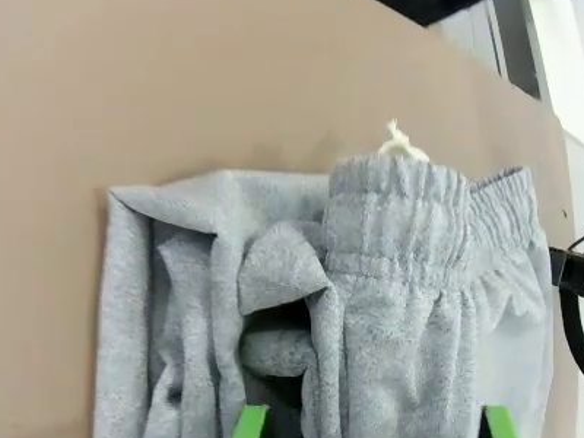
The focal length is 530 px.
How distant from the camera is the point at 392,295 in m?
0.15

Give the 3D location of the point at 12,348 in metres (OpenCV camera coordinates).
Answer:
(-0.079, 0.036, 0.132)

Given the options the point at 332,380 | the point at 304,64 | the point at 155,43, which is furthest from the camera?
the point at 304,64

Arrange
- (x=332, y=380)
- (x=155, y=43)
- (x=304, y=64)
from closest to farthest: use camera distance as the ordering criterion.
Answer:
(x=332, y=380), (x=155, y=43), (x=304, y=64)

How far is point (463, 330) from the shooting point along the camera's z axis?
156mm

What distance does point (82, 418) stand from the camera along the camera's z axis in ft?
0.47

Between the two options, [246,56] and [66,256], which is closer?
[66,256]

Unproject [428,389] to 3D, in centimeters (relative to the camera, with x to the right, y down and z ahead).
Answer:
(4.1, 5.0, 14.8)

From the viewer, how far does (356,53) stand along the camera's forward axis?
0.28m

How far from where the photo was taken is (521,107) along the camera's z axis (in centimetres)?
53.8

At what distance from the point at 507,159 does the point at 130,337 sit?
41.2 cm

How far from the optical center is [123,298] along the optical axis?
15.8 centimetres

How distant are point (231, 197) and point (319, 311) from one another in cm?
4.8

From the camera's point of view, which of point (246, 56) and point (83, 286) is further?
point (246, 56)

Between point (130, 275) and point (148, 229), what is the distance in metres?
0.02

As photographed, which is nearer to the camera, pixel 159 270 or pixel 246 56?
pixel 159 270

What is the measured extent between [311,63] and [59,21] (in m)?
0.13

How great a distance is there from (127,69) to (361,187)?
0.292 ft

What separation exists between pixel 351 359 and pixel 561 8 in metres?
1.08

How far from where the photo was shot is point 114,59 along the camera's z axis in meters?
0.17

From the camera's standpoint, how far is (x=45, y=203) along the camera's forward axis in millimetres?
145

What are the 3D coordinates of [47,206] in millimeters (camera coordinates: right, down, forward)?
(-73, -4, 146)

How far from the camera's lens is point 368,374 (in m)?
0.14
